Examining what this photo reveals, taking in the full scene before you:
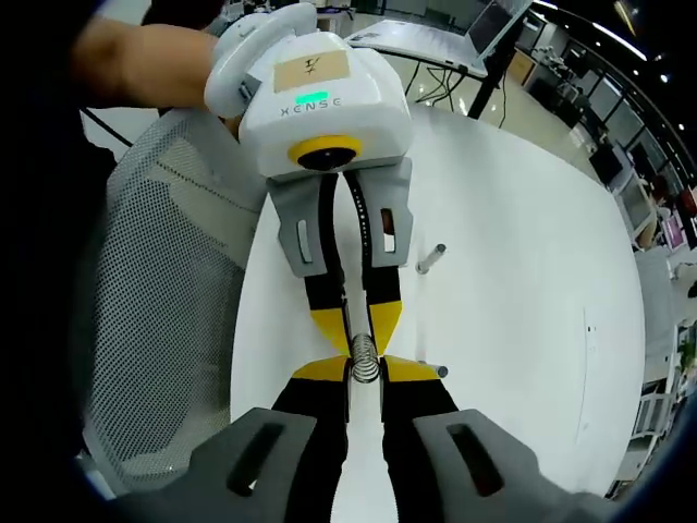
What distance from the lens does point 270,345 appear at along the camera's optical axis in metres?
0.221

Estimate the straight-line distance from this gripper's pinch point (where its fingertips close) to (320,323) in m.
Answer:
0.038

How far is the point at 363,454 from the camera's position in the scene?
181 millimetres

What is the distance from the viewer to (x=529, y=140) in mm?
1564

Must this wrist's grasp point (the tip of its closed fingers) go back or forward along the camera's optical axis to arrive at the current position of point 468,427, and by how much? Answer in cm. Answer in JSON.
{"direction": "back", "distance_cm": 7.8}

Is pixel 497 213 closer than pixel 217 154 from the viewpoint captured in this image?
No

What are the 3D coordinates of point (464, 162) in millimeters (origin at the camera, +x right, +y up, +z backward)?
(190, 172, -353)

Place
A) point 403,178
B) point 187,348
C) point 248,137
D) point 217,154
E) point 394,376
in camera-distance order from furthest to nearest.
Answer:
point 217,154, point 187,348, point 403,178, point 394,376, point 248,137

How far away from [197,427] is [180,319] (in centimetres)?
13.6

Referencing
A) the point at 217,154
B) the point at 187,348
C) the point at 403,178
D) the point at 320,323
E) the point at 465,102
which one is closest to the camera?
the point at 403,178

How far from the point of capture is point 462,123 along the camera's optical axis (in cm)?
40.7

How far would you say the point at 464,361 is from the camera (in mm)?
230

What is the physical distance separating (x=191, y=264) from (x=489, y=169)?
48.6 cm

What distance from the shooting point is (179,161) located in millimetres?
171

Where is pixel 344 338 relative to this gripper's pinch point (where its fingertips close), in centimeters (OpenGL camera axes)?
(-1.2, 1.2, -1.6)

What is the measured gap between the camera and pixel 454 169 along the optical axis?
342 mm

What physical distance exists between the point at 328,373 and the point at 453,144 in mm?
432

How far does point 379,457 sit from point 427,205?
32.4cm

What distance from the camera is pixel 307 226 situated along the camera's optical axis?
126mm

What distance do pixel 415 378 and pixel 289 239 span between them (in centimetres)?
9.8

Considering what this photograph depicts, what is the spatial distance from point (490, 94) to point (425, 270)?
0.567 metres

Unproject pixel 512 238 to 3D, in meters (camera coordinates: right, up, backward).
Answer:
(0.244, 0.034, -0.303)

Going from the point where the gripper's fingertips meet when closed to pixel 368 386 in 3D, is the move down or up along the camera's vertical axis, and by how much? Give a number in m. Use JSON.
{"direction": "down", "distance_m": 0.070}

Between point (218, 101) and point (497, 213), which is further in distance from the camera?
point (497, 213)

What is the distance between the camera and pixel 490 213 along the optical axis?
316 millimetres

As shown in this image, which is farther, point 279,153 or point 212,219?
point 212,219

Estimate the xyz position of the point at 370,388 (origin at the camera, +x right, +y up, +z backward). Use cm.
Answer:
(1.4, -13.3, -21.3)
